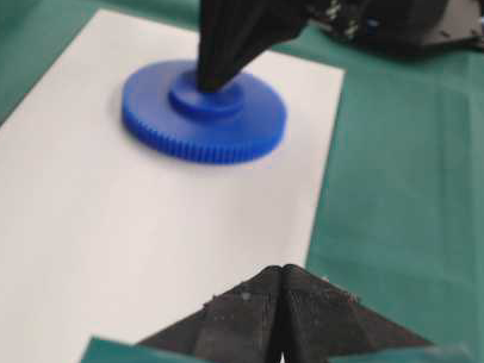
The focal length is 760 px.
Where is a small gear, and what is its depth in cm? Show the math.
Position in the image: (233, 124)
Edge pixels: (123, 97), (283, 130)
Size in pixels = √((283 − 123)² + (130 − 97)²) = 163 px
True size ≈ 11.5 cm
Depth = focal length × true size / size in pixels = 760 × 11.5 / 163 = 53.6 cm
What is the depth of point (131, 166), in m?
0.502
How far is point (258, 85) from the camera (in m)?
0.580
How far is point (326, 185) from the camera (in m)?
0.526
